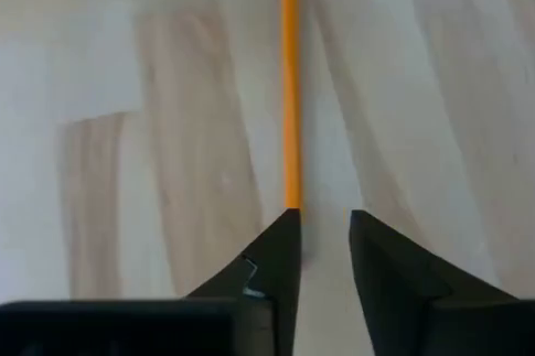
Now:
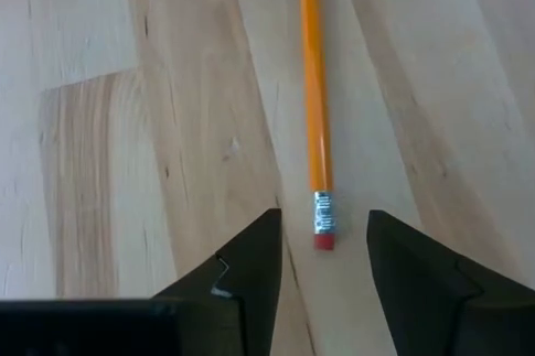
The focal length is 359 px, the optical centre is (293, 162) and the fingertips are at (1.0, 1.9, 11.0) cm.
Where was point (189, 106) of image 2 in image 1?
[186, 144]
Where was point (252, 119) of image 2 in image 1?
[239, 158]
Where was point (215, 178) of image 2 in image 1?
[207, 206]
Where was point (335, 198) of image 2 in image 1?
[306, 224]
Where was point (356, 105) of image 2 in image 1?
[326, 148]
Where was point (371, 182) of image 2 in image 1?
[335, 211]
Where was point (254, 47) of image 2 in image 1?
[242, 94]
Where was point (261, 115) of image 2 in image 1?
[247, 154]
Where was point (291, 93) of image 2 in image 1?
[272, 136]
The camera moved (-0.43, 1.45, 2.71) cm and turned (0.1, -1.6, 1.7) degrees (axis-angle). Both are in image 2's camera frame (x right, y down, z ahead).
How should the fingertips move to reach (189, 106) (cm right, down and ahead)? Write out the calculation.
Same point in image 1: (186, 144)
Lens distortion: small
With the camera's turn undone = (186, 144) rotated by (-0.1, 1.6, -1.7) degrees = (196, 148)
Parallax in y = 148 - 106 = 42 px
Pixels from centre = 148 - 162 = -14 px
Depth = (focal length * move down - pixels from centre * move ahead) / parallax = (359 * 1.45 - (-14) * 2.71) / 42 = (520.55 - (-37.94)) / 42 = 558.49 / 42 = 13.3 cm
Right of the camera = (x - centre x) * depth / focal length = (189 - 293) * 13.3 / 359 = -3.9 cm
Down from the camera = (y - centre y) * depth / focal length = (106 - 162) * 13.3 / 359 = -2.1 cm
Offset = (right, down, depth) - fingertips = (-3.9, -2.1, 13.3) - (1.0, 1.9, 11.0) = (-4.9, -4.0, 2.3) cm
Between the fingers? no
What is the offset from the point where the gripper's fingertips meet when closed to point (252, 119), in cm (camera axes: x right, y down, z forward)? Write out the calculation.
Same point in image 1: (239, 158)
Lens distortion: small
With the camera's turn undone = (239, 158) rotated by (-0.1, 1.6, -1.7) degrees = (249, 160)
Parallax in y = 160 - 119 = 41 px
Pixels from centre = 160 - 162 = -2 px
Depth = (focal length * move down - pixels from centre * move ahead) / parallax = (359 * 1.45 - (-2) * 2.71) / 41 = (520.55 - (-5.42)) / 41 = 525.97 / 41 = 12.8 cm
Right of the camera = (x - centre x) * depth / focal length = (252 - 293) * 12.8 / 359 = -1.5 cm
Down from the camera = (y - centre y) * depth / focal length = (119 - 162) * 12.8 / 359 = -1.5 cm
Offset = (right, down, depth) - fingertips = (-1.5, -1.5, 12.8) - (1.0, 1.9, 11.0) = (-2.5, -3.4, 1.8) cm
Between the fingers? no
